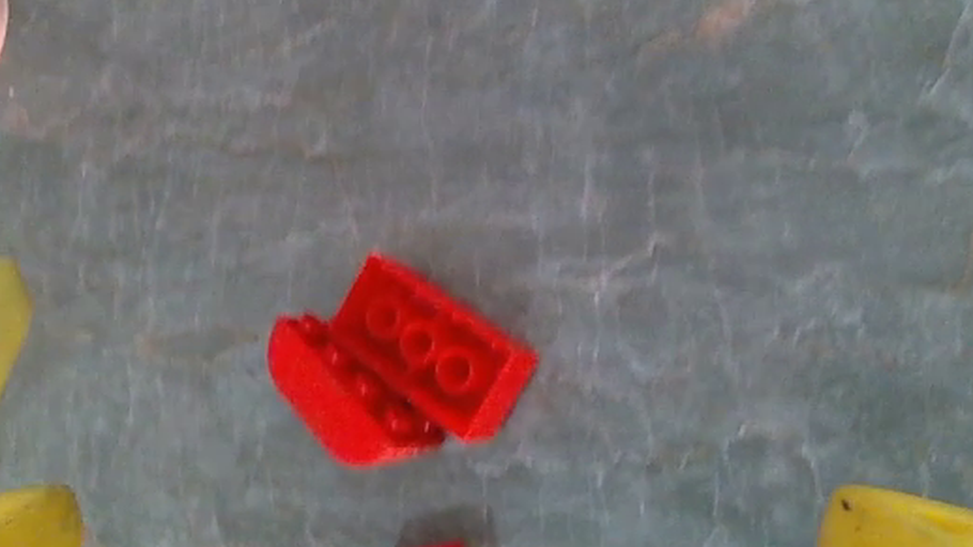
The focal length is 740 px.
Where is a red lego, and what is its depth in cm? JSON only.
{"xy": [406, 365], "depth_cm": 23.8}
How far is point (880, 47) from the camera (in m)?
0.202
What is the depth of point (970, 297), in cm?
18.2
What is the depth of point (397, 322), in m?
0.238
